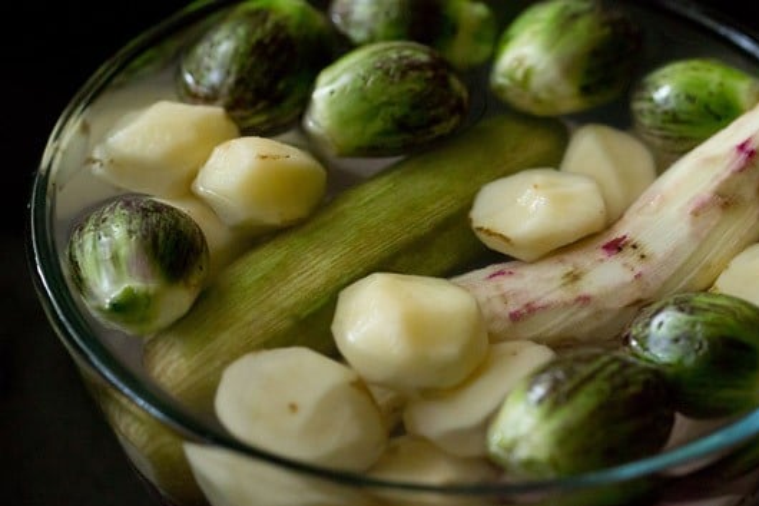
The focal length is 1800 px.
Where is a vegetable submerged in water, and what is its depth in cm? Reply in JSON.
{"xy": [325, 264], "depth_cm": 55.0}
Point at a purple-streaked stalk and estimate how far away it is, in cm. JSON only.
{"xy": [668, 230], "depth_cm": 55.3}
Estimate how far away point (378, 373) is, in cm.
49.9
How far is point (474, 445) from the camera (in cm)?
48.7
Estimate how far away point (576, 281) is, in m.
0.542
